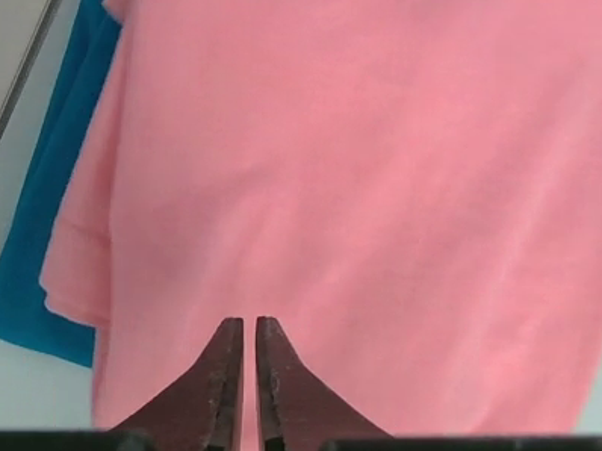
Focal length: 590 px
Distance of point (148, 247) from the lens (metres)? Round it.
Around 0.18 metres.
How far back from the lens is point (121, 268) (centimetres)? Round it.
18 centimetres.
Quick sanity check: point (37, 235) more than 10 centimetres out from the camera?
yes
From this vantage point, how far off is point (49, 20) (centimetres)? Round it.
That's 23 centimetres.
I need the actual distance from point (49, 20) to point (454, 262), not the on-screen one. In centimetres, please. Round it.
Best guess: 18 centimetres.
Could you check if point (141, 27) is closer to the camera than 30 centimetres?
yes
